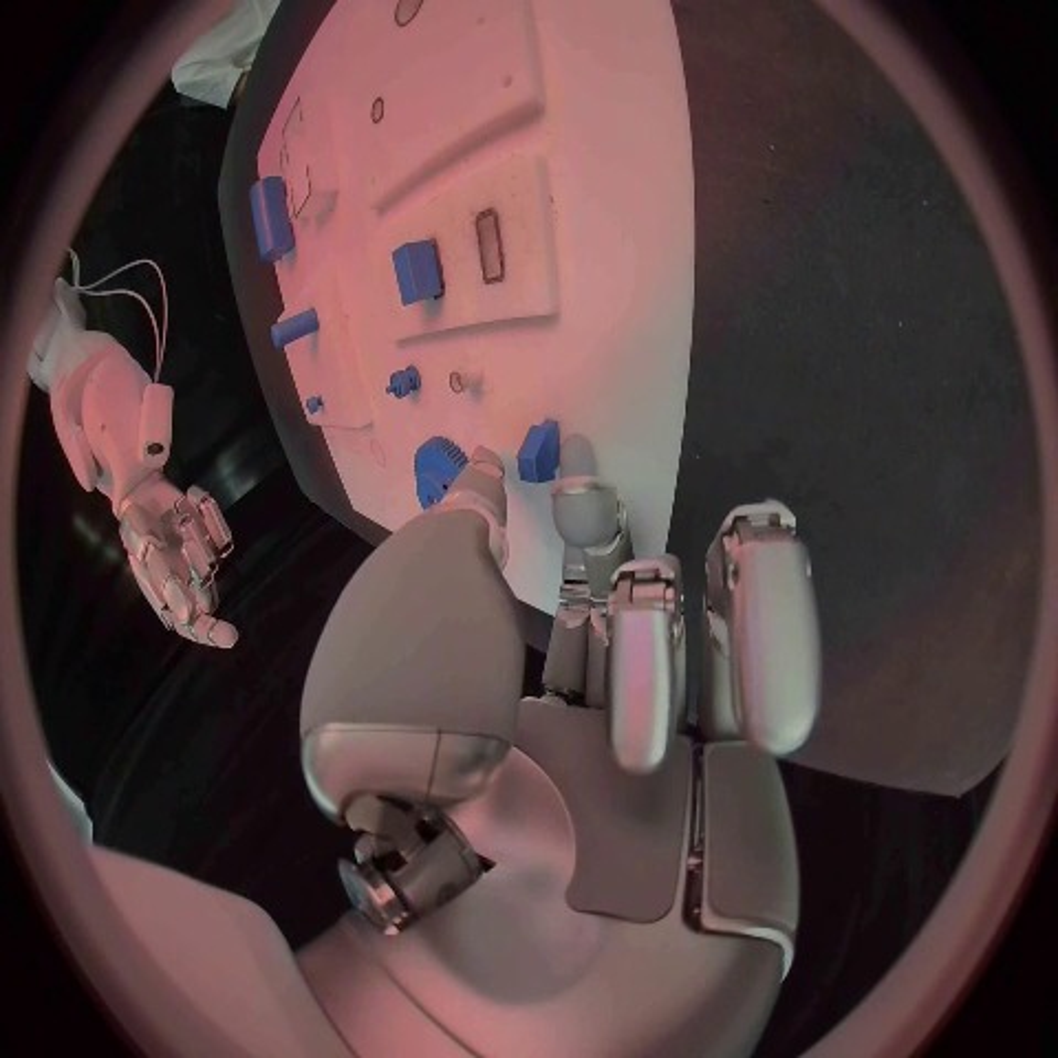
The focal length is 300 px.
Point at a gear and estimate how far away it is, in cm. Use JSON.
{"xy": [439, 468], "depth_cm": 18.3}
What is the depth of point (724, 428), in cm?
10.2
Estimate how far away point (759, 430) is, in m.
0.09
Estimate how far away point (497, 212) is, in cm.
9.5
